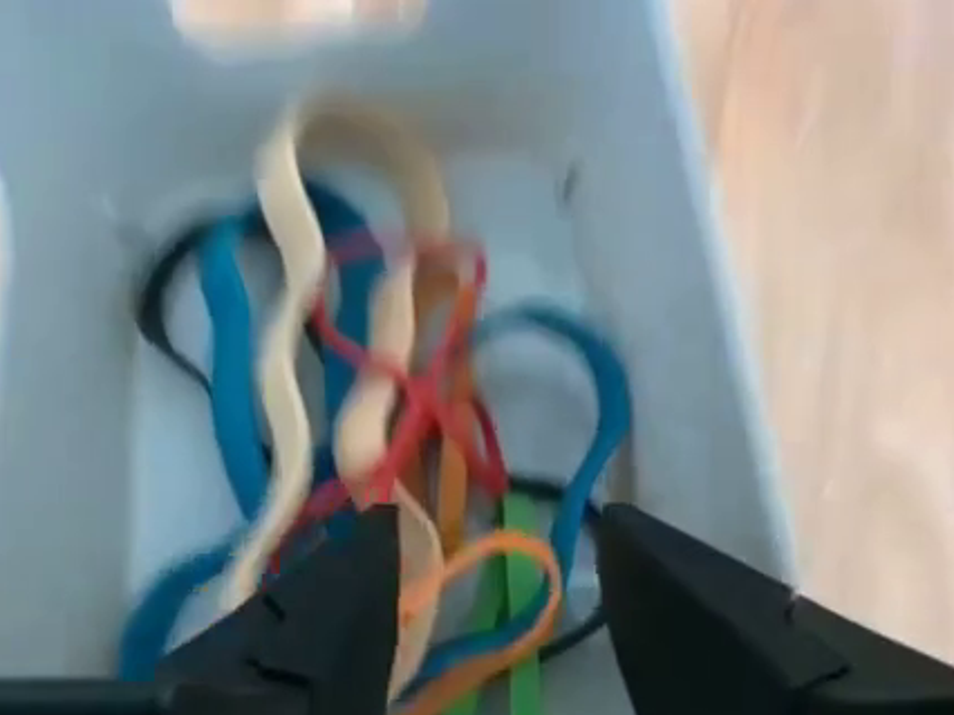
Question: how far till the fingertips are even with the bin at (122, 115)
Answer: approx. 3.7 inches

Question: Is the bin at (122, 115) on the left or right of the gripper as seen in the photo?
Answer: left

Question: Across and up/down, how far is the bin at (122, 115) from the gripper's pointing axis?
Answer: left by 3.4 inches / up by 2.4 inches

